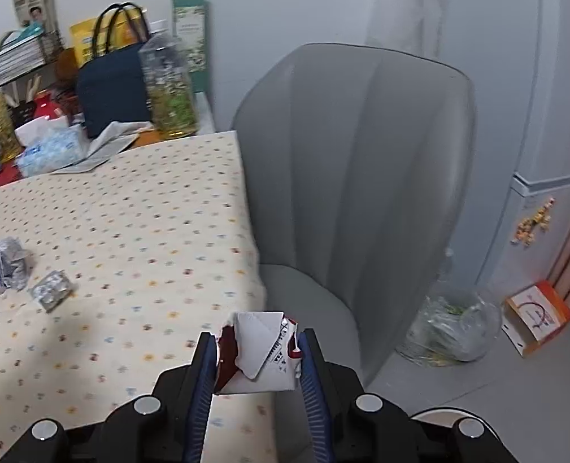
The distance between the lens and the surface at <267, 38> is 0.935 meters.
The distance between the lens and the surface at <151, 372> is 0.243 meters.
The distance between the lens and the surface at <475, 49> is 0.774 meters.
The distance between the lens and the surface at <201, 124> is 0.687 meters.
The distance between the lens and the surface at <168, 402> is 0.077 meters.
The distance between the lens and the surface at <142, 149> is 0.569 meters.
